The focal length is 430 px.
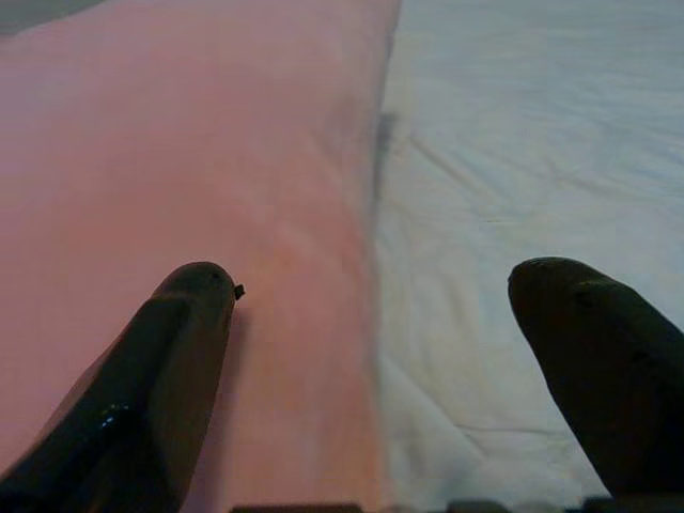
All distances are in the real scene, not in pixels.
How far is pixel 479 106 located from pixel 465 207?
0.469 ft

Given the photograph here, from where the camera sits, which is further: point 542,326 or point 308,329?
point 308,329

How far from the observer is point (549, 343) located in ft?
0.293

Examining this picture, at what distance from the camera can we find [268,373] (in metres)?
0.110

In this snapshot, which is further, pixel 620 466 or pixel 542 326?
pixel 542 326

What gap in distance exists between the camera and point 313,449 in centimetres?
10.5

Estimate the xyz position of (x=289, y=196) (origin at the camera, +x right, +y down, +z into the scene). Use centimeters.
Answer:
(-1.8, -2.0, 15.0)

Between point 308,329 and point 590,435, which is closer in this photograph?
point 590,435

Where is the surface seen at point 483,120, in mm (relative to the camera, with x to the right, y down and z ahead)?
(123, -115, 373)

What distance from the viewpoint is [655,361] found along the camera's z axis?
0.062 m

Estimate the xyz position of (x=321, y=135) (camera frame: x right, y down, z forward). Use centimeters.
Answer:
(-0.8, -4.9, 18.1)

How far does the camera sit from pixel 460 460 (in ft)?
0.661

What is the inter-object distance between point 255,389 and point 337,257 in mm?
54

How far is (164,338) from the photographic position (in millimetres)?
68

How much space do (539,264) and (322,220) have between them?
0.249ft

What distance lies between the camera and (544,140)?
34.4cm

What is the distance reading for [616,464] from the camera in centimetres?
7.2

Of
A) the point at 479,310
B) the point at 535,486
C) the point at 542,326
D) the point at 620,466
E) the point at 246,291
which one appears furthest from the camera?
the point at 479,310

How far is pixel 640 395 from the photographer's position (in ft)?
0.211

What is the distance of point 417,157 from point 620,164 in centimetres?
14.6

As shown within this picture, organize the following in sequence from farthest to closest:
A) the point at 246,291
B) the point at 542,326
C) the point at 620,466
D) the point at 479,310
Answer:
the point at 479,310
the point at 246,291
the point at 542,326
the point at 620,466

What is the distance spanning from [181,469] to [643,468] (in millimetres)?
72

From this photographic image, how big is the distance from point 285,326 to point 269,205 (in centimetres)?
4.3
